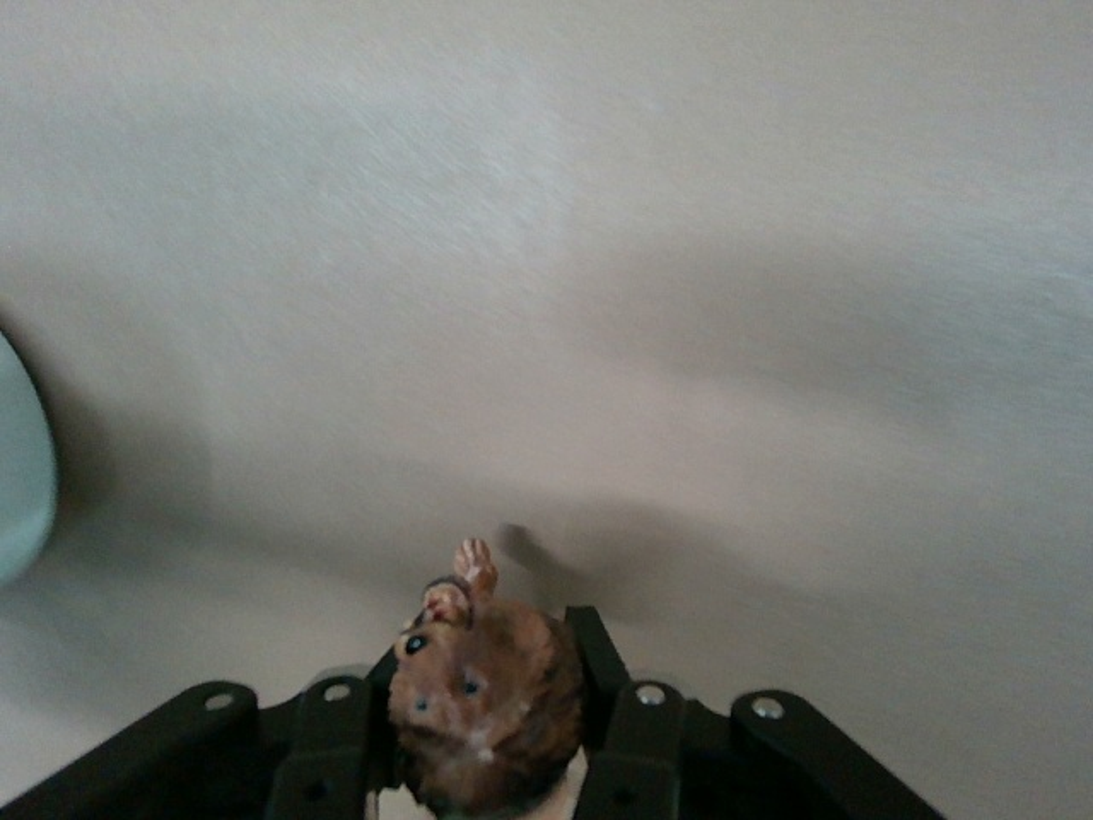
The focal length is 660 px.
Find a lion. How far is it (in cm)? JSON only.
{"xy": [484, 702], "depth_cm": 10.2}
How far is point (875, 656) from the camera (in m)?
0.170
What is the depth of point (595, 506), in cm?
17.5
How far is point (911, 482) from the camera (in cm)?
15.7
